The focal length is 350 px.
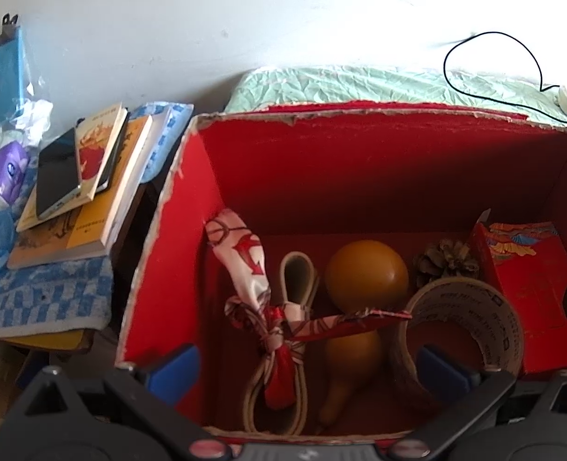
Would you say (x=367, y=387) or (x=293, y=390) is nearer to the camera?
(x=293, y=390)

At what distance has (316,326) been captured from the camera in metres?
0.176

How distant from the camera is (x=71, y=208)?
364 mm

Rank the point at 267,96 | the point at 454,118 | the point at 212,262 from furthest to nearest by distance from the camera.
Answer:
the point at 267,96 → the point at 212,262 → the point at 454,118

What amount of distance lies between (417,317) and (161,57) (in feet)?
1.949

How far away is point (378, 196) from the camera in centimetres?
26.8

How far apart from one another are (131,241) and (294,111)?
0.284 meters

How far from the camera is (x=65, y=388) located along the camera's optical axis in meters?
0.071

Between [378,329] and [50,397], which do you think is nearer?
[50,397]

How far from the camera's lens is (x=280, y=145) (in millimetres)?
237

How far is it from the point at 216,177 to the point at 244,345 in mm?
129

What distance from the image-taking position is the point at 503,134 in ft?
0.683

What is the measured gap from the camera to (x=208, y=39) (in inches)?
20.70

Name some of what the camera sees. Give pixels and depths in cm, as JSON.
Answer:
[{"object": "looped beige strap", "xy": [298, 275], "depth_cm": 24.1}, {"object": "torn-edged red cardboard box", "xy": [249, 159], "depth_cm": 24.7}, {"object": "pinecone", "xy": [445, 257], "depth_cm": 23.3}, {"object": "tape roll", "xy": [482, 317], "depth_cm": 20.2}, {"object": "red-and-white patterned scarf", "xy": [254, 275], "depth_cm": 20.7}, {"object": "orange-brown gourd", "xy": [368, 271], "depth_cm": 21.9}]

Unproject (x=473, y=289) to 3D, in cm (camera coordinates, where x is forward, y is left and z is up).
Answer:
(19.7, -12.2, -3.6)

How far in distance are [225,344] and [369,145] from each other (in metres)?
0.179

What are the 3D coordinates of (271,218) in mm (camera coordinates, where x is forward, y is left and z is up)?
(297, 10, 10)

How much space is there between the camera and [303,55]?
54.3 cm
